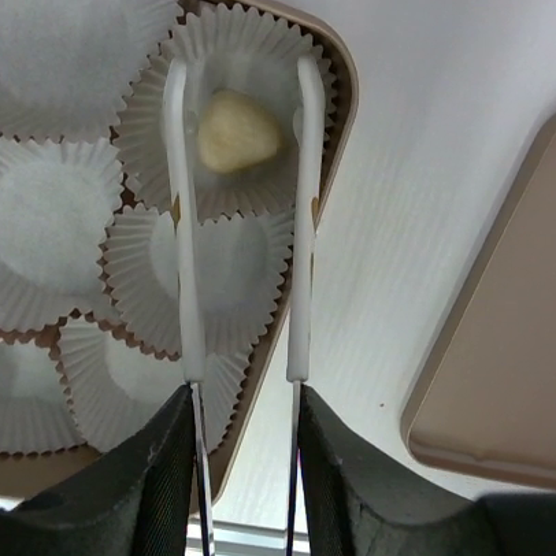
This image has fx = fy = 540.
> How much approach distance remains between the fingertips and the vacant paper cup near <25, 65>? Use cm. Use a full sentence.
The fingertips would draw level with the vacant paper cup near <25, 65> after a forward move of 10.1 centimetres.
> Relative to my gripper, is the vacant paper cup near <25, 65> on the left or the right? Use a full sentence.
In the photo, the vacant paper cup near <25, 65> is found to the left of the gripper.
